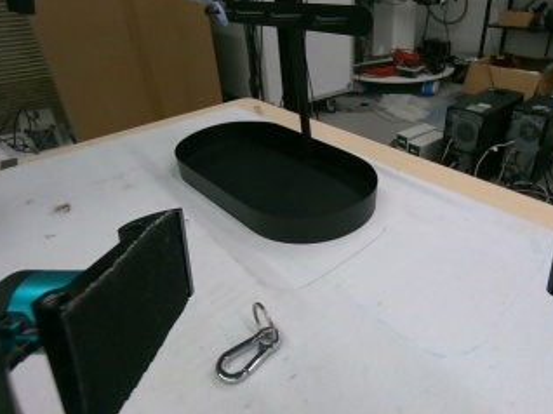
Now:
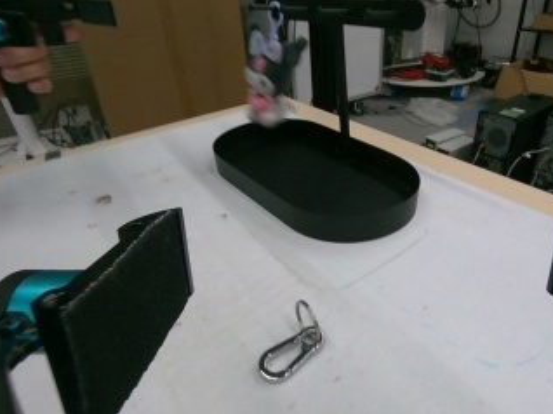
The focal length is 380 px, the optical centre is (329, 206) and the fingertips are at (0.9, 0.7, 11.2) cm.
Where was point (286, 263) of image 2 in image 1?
[246, 266]
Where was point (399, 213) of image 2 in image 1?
[358, 212]
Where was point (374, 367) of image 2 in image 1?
[329, 364]
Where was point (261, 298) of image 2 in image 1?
[221, 301]
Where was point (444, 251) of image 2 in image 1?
[400, 248]
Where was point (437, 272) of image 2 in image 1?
[392, 268]
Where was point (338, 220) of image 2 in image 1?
[298, 221]
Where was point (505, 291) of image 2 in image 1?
[455, 284]
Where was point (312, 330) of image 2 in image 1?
[268, 331]
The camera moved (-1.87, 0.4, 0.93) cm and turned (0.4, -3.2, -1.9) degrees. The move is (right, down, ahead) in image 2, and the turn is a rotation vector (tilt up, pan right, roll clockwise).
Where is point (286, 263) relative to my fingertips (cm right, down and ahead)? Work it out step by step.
Match in image 1: (246, 266)
Lens distortion: small
Corrected for the turn = (246, 266) rotated by (-0.4, 3.2, 1.9) degrees = (266, 266)
Disparity in x = 266 - 286 = -20 px
Pixels from centre = 266 - 329 = -63 px
Depth = (focal length · move right - pixels from centre · move ahead) / disparity = (380 · (-1.87) - (-63) · 0.93) / (-20) = (-710.6 - (-58.59)) / (-20) = -652.01 / (-20) = 32.6 cm
Right of the camera = (x - centre x) · depth / focal length = (286 - 329) · 32.6 / 380 = -3.7 cm
Down from the camera = (y - centre y) · depth / focal length = (263 - 206) · 32.6 / 380 = 4.9 cm
From the fingertips = (right, down, depth) - fingertips = (-3.7, 4.9, 32.6) - (0.9, 0.7, 11.2) = (-4.6, 4.2, 21.4) cm
Between the fingers? no
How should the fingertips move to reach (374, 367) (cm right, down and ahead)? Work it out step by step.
Match in image 1: (329, 364)
Lens distortion: small
Corrected for the turn = (329, 364) rotated by (-0.4, 3.2, 1.9) degrees = (345, 368)
Disparity in x = 345 - 374 = -29 px
Pixels from centre = 345 - 329 = 16 px
Depth = (focal length · move right - pixels from centre · move ahead) / disparity = (380 · (-1.87) - 16 · 0.93) / (-29) = (-710.6 - 14.88) / (-29) = -725.48 / (-29) = 25.0 cm
Right of the camera = (x - centre x) · depth / focal length = (374 - 329) · 25.0 / 380 = 3.0 cm
Down from the camera = (y - centre y) · depth / focal length = (367 - 206) · 25.0 / 380 = 10.6 cm
From the fingertips = (right, down, depth) - fingertips = (3.0, 10.6, 25.0) - (0.9, 0.7, 11.2) = (2.1, 9.9, 13.8) cm
Between the fingers? no
